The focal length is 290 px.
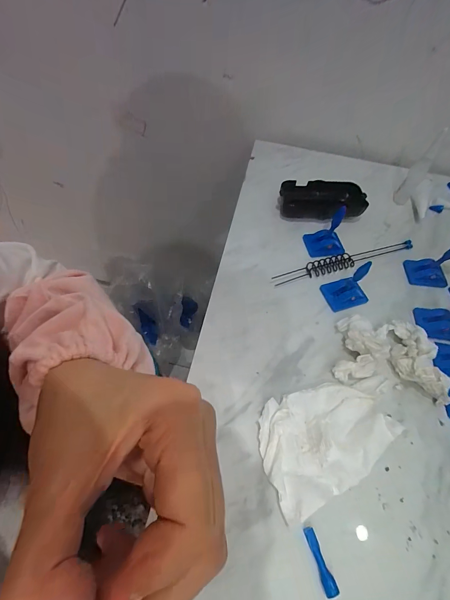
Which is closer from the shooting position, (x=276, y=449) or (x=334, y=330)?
(x=276, y=449)

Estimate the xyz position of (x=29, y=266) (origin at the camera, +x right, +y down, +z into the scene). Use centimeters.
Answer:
(-18.9, -3.2, 28.3)

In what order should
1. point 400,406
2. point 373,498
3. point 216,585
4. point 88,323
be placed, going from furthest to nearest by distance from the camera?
point 400,406 → point 373,498 → point 216,585 → point 88,323

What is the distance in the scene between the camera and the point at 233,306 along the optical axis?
311mm

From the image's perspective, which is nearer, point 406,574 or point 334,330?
point 406,574

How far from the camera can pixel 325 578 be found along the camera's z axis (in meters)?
0.199

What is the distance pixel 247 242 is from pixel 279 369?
15.7 centimetres

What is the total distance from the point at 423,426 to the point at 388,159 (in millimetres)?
386

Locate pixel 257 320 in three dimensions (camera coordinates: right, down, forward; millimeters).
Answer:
(33, 21, 305)

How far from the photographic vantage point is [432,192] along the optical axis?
1.317 ft

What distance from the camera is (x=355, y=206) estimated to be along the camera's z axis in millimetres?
371

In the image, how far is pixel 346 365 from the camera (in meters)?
0.268

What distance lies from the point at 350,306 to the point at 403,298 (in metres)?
0.067

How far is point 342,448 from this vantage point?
234 millimetres

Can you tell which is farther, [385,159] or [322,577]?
[385,159]

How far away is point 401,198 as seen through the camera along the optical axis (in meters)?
0.403

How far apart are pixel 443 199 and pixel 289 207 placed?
22.1cm

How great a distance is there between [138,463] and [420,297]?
0.337 metres

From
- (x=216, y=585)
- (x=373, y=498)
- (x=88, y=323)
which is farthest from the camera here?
(x=373, y=498)

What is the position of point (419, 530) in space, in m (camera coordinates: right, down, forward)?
(0.146, 0.173, 0.220)

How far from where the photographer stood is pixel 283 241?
35.5 cm

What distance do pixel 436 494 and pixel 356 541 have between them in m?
0.077

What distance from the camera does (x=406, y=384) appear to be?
0.911ft
